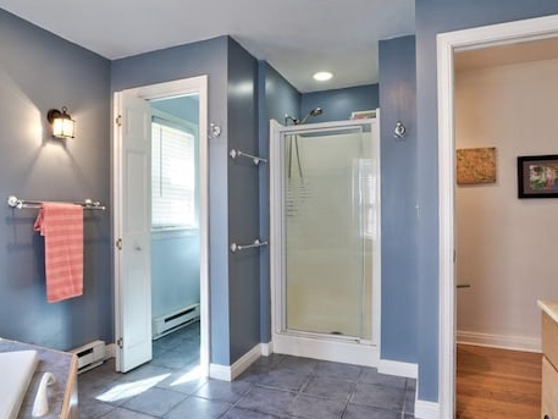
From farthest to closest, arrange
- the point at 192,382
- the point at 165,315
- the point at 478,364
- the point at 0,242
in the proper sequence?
the point at 165,315, the point at 478,364, the point at 192,382, the point at 0,242

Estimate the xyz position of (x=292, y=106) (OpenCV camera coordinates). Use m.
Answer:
(0.12, -1.06, 4.08)

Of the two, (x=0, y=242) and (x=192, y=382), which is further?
(x=192, y=382)

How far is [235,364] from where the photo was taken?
2.82 m

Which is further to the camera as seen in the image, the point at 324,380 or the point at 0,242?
the point at 324,380

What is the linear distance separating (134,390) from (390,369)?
1.85 meters

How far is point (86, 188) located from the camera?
9.24 feet

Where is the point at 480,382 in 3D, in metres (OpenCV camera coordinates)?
(1.38, 1.20, 2.85)

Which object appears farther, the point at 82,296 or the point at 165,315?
the point at 165,315

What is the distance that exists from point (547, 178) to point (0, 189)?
4.10 meters

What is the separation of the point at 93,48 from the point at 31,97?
71cm

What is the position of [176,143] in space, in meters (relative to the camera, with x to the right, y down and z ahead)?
(-1.12, -0.71, 4.13)

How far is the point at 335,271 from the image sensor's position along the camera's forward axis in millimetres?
3441

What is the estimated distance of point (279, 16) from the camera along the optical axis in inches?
100

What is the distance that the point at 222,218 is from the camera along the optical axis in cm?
278

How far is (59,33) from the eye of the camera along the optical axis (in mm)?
2560

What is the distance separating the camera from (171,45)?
2886mm

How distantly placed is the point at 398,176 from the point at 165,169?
2.28m

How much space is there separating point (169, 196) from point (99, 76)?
55.1 inches

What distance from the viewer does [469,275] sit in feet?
12.1

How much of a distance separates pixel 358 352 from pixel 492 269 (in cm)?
145

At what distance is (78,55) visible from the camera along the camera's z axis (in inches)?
109

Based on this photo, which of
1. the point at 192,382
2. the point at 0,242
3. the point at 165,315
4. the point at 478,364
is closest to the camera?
the point at 0,242
